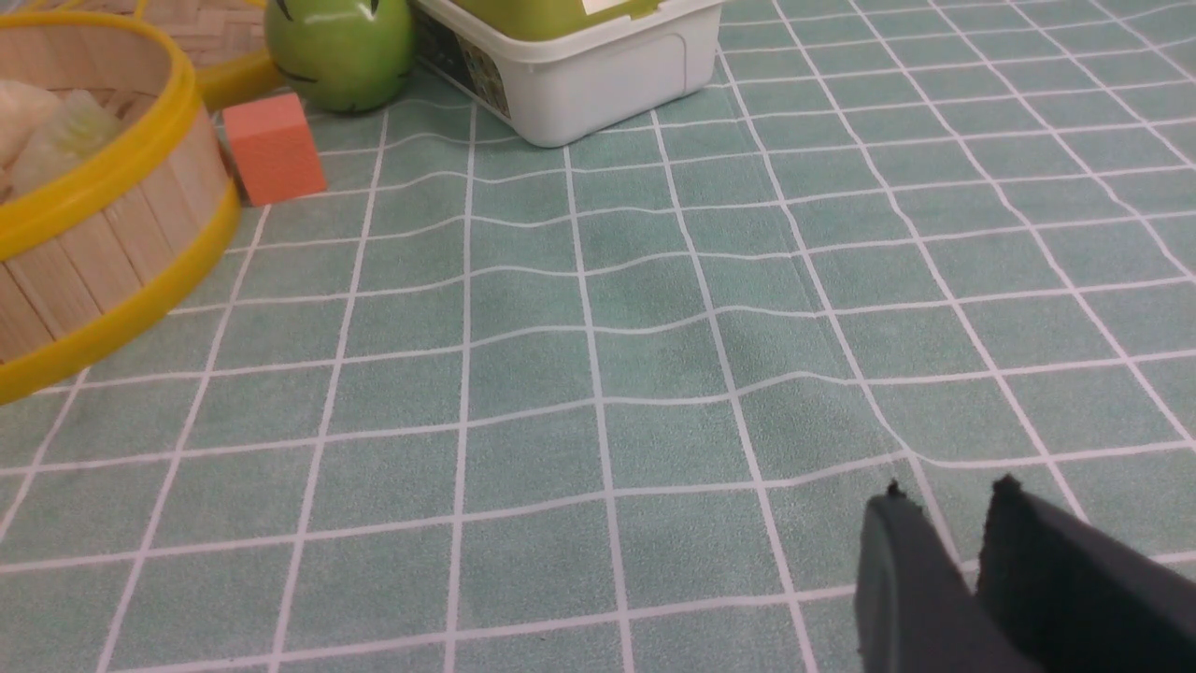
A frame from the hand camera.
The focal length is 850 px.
**Question:** What would you say the width of the orange block is? Give it in mm. Roughly is fine. Just the number.
**Answer:** 35

**Question:** How far is the orange block from me, looking through this camera? Give it in mm. Roughly is fine. Just the number.
**Answer:** 383

